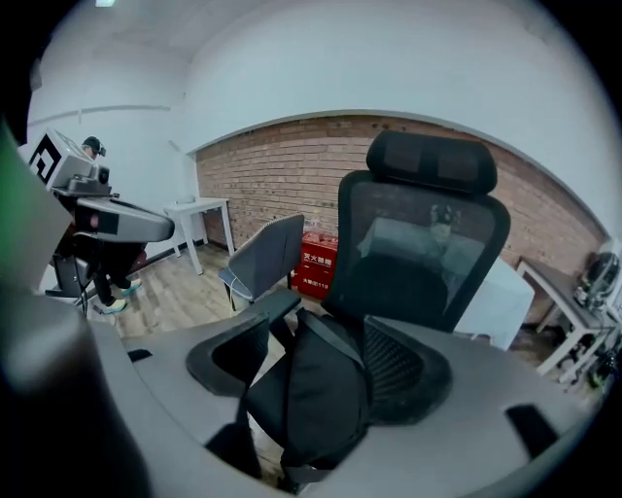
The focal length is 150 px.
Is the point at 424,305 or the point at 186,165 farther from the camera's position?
the point at 186,165

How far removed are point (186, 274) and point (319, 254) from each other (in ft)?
5.204

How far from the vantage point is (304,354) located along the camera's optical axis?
373mm

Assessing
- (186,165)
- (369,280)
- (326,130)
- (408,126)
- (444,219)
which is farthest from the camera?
(186,165)

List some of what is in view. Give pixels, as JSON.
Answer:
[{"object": "black bag", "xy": [317, 388]}]

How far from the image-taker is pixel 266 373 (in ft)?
1.145

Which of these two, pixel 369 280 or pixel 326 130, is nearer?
pixel 369 280

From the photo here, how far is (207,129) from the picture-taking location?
1.131 metres

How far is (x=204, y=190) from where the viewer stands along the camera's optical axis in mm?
1715

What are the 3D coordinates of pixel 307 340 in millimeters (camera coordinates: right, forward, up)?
(-13, 406, -291)

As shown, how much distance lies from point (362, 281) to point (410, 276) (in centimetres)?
14.6

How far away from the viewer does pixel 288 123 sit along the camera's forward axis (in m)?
0.946

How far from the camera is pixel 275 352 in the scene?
2.582 feet

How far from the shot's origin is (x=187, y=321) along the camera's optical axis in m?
0.897

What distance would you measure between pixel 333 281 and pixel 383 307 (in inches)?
7.31

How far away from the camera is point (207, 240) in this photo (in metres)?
2.111

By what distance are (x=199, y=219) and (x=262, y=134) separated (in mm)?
1651

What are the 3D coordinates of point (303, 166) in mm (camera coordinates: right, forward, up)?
(-61, 1048, 608)
